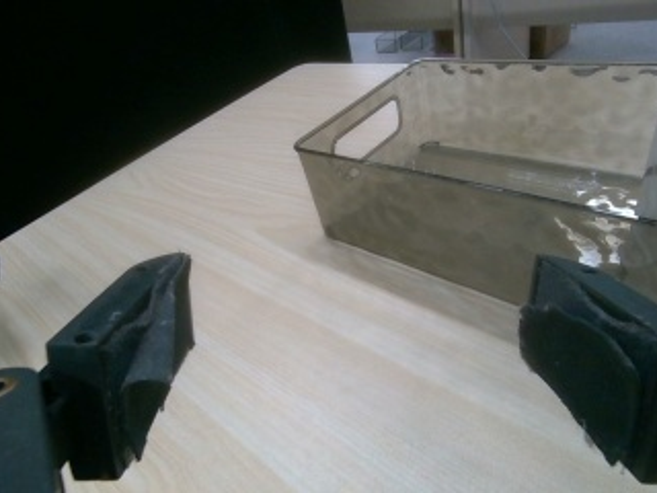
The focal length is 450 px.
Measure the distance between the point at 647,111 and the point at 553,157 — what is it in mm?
66

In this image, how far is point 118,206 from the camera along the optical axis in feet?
1.545

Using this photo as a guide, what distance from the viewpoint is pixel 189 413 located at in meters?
0.245

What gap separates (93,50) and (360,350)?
1258 mm

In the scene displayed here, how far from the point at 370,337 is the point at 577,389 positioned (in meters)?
0.179

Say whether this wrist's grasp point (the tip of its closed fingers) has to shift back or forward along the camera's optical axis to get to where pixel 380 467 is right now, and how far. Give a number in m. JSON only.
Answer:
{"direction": "forward", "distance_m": 0.086}

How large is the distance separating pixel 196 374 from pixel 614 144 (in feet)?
1.038

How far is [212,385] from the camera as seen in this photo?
0.257 metres

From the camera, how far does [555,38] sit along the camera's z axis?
81.60 inches

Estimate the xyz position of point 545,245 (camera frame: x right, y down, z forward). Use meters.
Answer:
(0.099, 0.000, 0.207)

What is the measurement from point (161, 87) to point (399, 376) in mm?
1332

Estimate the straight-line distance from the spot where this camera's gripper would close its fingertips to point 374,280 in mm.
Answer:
182

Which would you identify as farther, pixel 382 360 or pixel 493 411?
pixel 382 360

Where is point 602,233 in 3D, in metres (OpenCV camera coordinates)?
(0.111, -0.005, 0.184)

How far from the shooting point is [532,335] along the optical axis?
0.094 meters

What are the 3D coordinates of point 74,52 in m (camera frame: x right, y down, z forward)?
(-0.660, -0.505, 1.134)

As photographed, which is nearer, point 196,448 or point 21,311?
point 196,448

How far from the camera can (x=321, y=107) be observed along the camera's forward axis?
54.4cm

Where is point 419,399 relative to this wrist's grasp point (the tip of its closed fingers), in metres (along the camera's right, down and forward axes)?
(0.039, 0.068, 0.107)

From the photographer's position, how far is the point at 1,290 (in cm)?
39.7

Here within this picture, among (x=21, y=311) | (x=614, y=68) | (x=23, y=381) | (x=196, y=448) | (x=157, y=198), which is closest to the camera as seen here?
(x=23, y=381)

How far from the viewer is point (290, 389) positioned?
0.795ft

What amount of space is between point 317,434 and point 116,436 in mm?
167

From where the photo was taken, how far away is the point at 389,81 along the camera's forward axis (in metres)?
0.351

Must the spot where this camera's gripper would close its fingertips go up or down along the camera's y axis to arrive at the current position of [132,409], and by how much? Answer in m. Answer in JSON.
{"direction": "down", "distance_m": 0.019}

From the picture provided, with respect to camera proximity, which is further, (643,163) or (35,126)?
(35,126)

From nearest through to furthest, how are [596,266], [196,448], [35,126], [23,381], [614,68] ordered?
[23,381], [596,266], [196,448], [614,68], [35,126]
